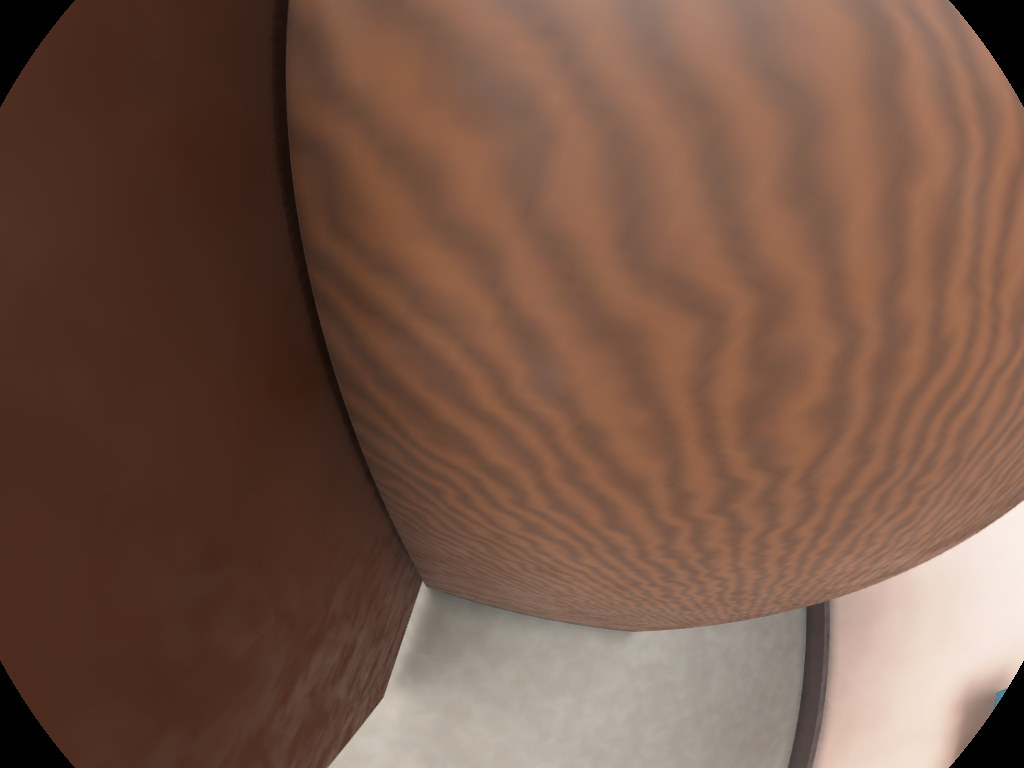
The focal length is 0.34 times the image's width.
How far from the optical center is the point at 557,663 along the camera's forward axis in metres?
0.597

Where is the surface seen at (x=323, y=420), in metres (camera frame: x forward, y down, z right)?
(0.106, 0.012, -0.064)

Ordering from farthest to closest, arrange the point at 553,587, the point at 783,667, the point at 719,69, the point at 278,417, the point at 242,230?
the point at 783,667 > the point at 553,587 > the point at 278,417 > the point at 242,230 > the point at 719,69

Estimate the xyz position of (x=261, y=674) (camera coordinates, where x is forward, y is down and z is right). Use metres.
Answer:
(0.075, 0.109, -0.094)

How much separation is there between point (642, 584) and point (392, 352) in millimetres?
235

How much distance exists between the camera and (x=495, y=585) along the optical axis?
0.347 meters

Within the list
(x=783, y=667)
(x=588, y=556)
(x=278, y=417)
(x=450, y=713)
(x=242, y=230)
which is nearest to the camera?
(x=242, y=230)

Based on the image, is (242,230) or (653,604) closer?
(242,230)

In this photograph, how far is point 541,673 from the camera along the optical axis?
57.9 cm

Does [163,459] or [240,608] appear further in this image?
[240,608]

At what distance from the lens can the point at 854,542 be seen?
0.363 ft

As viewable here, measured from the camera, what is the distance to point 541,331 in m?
0.067

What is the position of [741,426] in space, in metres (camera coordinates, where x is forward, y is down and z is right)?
(0.072, 0.010, 0.055)

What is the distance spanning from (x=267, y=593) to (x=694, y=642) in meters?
0.989

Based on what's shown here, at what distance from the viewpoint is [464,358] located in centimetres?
7.8

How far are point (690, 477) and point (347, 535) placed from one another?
15.7 centimetres

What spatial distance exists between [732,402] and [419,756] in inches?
34.26

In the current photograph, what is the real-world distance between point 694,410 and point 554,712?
0.837m

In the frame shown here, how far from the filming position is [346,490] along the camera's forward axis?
0.141 m

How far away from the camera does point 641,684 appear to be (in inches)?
22.54

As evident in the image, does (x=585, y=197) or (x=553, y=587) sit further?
(x=553, y=587)

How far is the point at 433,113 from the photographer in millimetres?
39

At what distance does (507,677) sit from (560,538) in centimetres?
68.4
